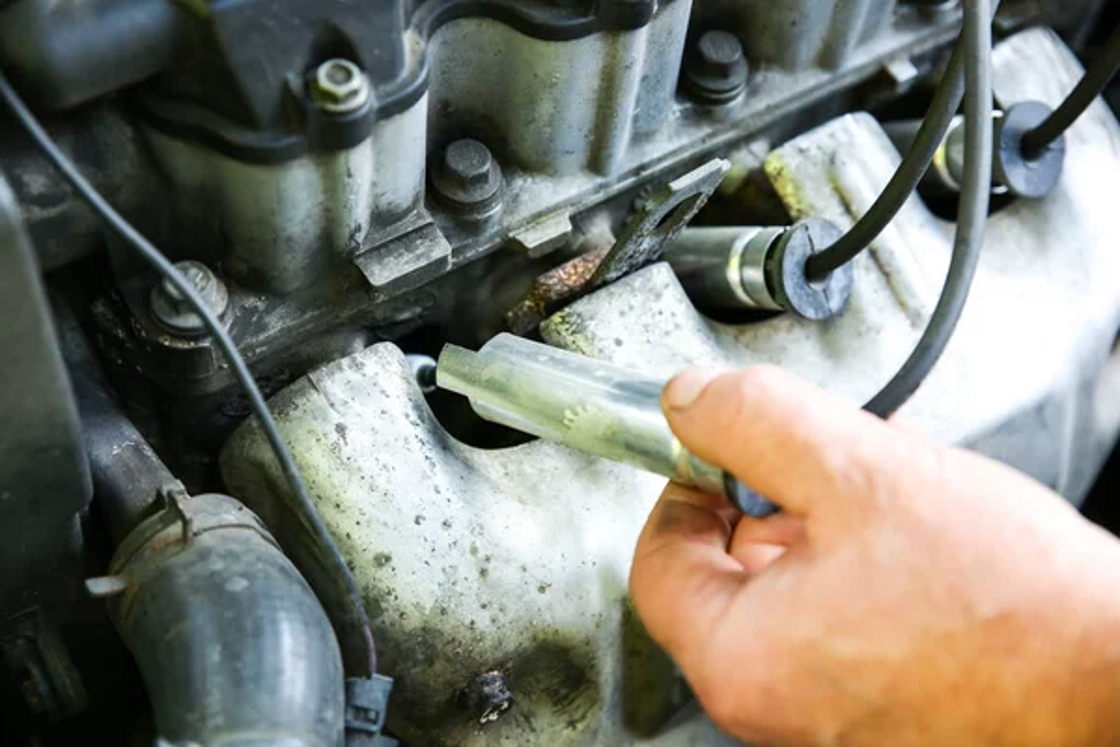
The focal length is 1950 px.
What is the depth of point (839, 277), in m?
0.655
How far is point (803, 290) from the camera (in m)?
0.644
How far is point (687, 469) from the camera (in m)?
0.542
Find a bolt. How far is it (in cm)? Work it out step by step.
Pixel: (178, 303)
Endpoints: (157, 322), (219, 279)
Span in the image = √((219 - 157)² + (322 - 279)²) = 75 px
Actual span ≈ 2.2 cm
Depth = focal length · actual span / span in the image = 1950 · 2.2 / 75 = 57.2 cm
